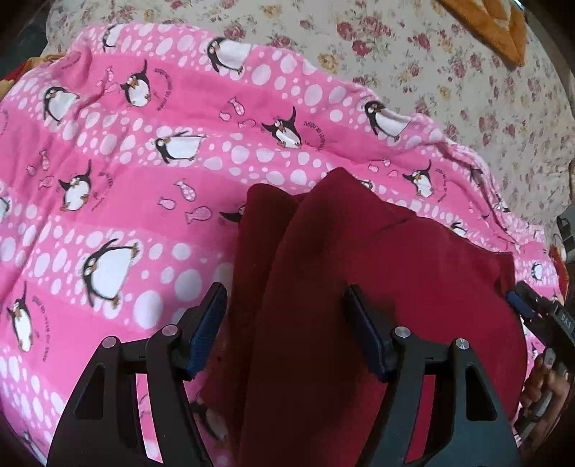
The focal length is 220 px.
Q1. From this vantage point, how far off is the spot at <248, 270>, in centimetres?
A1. 12.2 centimetres

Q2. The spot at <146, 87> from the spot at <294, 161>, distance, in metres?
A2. 0.193 metres

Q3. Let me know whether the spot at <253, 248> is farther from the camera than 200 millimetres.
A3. no

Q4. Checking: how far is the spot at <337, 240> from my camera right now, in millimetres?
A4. 126 millimetres

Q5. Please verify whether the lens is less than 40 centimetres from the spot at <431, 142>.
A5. yes

